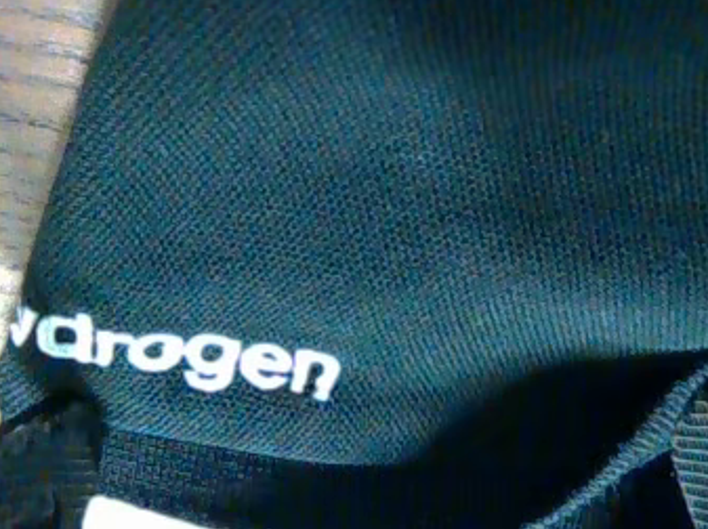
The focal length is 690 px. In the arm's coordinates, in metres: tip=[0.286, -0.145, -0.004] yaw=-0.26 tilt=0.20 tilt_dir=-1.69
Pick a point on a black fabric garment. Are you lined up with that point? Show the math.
Black fabric garment: at (568, 110)
Going straight down, the gripper lands at: (382, 415)
Gap right in the picture ≈ 0.018 m
Gap up in the picture ≈ 0.047 m
Picture right, in the arm's axes = (cos(yaw), sin(yaw)) = (cos(-0.26), sin(-0.26)) = (0.966, -0.257)
Picture up, in the arm's axes = (-sin(yaw), cos(yaw)) = (0.257, 0.966)
Move = gap right × picture right + gap up × picture up = 0.018 × (0.966, -0.257) + 0.047 × (0.257, 0.966) = (0.029, 0.041) m
Target = tip + move = (0.286, -0.145) + (0.029, 0.041) = (0.315, -0.104) m
Length of the move = √(0.029² + 0.041²) = 0.050 m
Lined up (within 0.02 m)? 0.050 ≥ 0.02, so no
